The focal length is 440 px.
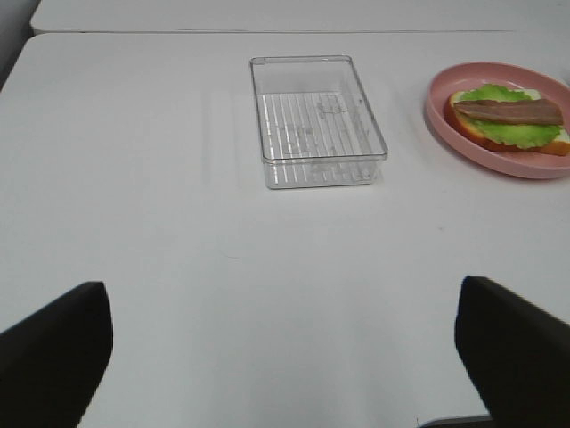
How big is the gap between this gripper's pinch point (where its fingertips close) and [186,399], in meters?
0.256

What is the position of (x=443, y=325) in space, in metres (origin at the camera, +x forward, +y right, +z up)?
(0.385, 0.140, -0.114)

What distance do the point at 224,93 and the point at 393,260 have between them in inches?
12.41

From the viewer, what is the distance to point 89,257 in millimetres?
411

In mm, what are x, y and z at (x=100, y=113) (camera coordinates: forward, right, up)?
(546, -226, 100)

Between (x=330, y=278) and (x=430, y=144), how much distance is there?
0.771ft

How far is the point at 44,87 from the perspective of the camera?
57.3 centimetres

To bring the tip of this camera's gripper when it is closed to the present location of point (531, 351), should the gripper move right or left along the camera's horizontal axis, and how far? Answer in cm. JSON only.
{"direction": "right", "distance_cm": 5.1}

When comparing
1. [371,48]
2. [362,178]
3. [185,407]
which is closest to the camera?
[185,407]

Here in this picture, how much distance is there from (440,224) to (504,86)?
24.7cm

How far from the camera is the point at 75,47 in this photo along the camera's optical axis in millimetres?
637

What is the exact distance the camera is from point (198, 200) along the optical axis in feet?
1.521

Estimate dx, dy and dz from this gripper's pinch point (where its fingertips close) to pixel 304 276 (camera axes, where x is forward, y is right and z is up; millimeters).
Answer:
(289, 19, -45)

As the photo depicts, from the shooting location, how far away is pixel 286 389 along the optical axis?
342 millimetres

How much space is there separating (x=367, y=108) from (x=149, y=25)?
0.389 meters

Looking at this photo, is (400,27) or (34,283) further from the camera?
(400,27)

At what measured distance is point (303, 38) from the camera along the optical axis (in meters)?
0.689

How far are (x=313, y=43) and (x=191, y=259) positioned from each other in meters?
0.418

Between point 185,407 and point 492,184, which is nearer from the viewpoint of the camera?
point 185,407

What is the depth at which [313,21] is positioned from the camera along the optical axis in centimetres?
72.4

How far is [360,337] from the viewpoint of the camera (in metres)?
0.373

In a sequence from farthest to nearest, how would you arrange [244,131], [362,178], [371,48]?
[371,48]
[244,131]
[362,178]

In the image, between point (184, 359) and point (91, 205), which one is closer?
point (184, 359)

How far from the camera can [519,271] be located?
42.6 centimetres

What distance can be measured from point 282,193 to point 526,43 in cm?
51.3

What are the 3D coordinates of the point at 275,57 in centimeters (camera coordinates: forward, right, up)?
(55.9, -1.0, 17.4)

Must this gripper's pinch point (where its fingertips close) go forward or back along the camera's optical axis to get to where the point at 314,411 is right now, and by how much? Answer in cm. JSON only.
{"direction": "forward", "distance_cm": 21.2}
